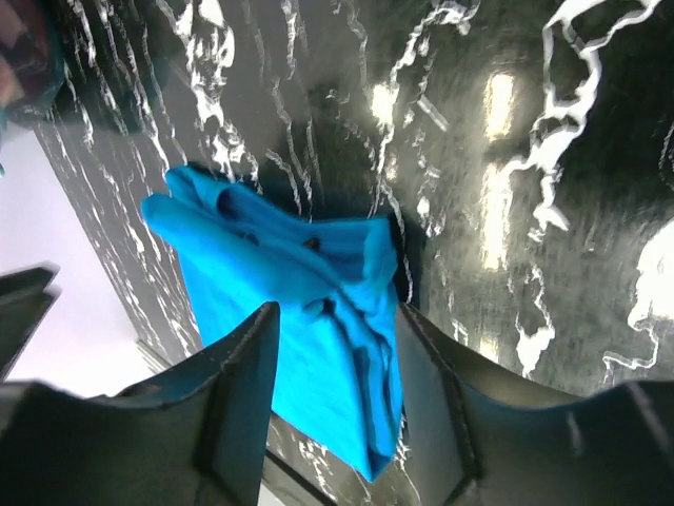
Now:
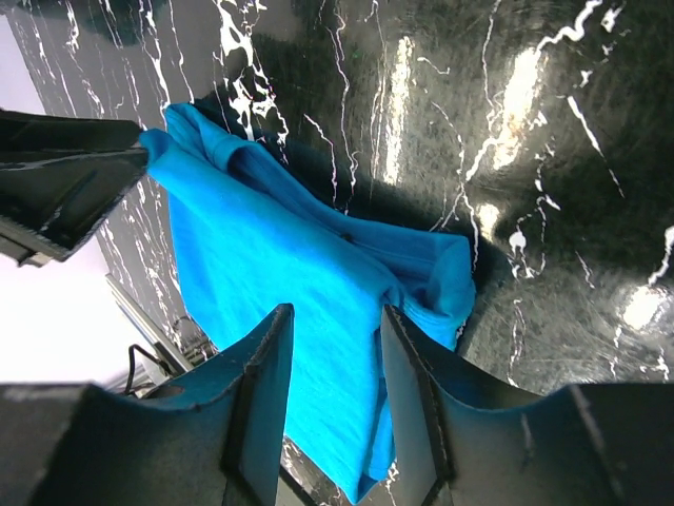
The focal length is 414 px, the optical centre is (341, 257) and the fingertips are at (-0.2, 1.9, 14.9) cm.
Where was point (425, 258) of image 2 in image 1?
[362, 241]
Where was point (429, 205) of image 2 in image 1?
[362, 198]
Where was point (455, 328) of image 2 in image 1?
[383, 287]
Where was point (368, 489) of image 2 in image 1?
[381, 468]
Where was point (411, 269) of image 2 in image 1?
[354, 252]
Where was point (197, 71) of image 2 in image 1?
[186, 139]
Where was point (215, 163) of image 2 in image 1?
[207, 208]
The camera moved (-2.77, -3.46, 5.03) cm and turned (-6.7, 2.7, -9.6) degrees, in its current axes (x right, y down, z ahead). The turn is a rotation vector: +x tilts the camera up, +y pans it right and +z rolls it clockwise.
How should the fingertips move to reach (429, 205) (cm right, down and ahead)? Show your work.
Match in image 1: (362, 198)
Lens distortion: small
Corrected for the turn = (362, 198) rotated by (6.7, -2.7, 9.6) degrees = (357, 151)
Shift in x = 357 − 429 = -72 px
Pixels from centre = 357 − 341 = 16 px
Depth = (focal length × move right − pixels from centre × move ahead) / shift = (414 × (-2.77) − 16 × 5.03) / (-72) = (-1146.78 − 80.48) / (-72) = -1227.26 / (-72) = 17.0 cm
Right of the camera = (x − centre x) × depth / focal length = (429 − 341) × 17.0 / 414 = 3.6 cm
Down from the camera = (y − centre y) × depth / focal length = (205 − 257) × 17.0 / 414 = -2.1 cm
Offset = (right, down, depth) − fingertips = (3.6, -2.1, 17.0) − (-0.2, 1.9, 14.9) = (3.8, -4.0, 2.1) cm
Between the fingers? no
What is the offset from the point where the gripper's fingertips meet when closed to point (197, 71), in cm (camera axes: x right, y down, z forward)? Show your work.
Match in image 1: (186, 139)
Lens distortion: small
Corrected for the turn = (186, 139) rotated by (6.7, -2.7, 9.6) degrees = (183, 54)
Shift in y = 54 − 71 = -17 px
Pixels from centre = 54 − 257 = -203 px
Depth = (focal length × move down − pixels from centre × move ahead) / shift = (414 × (-3.46) − (-203) × 5.03) / (-17) = (-1432.44 − (-1021.09)) / (-17) = -411.35 / (-17) = 24.2 cm
Right of the camera ≈ -8.5 cm
Down from the camera ≈ -11.0 cm
Offset = (right, down, depth) − fingertips = (-8.5, -11.0, 24.2) − (-0.2, 1.9, 14.9) = (-8.3, -12.9, 9.3) cm
Between the fingers? no
